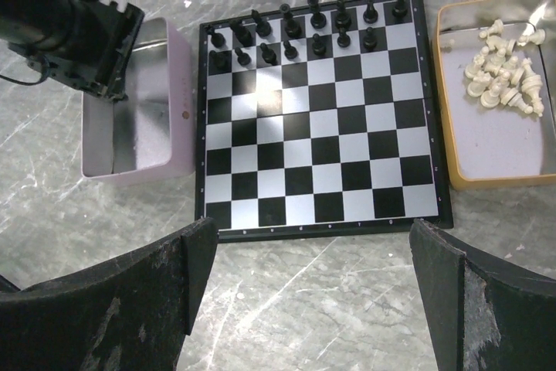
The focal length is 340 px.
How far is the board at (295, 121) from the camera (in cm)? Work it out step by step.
Real span ≈ 27.8 cm
Edge pixels: (197, 129), (437, 111)
Span in pixels = √((437 - 197)² + (129 - 111)²) = 241 px
Depth = focal length · real span / span in pixels = 340 · 27.8 / 241 = 39.2 cm
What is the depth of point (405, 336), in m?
0.338
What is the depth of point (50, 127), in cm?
46.0
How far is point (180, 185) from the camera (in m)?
0.411
